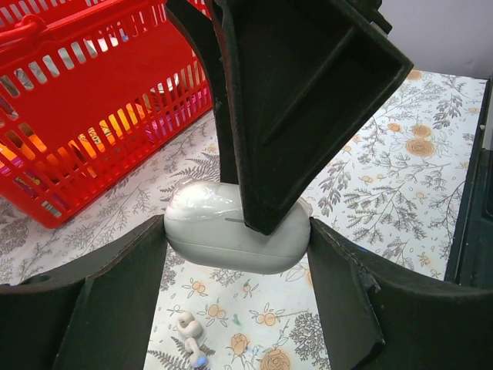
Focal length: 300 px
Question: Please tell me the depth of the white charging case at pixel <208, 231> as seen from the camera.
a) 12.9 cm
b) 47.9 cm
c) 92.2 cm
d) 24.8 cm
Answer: a

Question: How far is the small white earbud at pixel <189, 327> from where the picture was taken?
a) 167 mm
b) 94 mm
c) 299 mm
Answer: c

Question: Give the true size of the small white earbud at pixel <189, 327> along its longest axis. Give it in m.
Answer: 0.029 m

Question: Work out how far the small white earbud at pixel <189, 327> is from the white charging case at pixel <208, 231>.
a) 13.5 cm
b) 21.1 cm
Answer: b

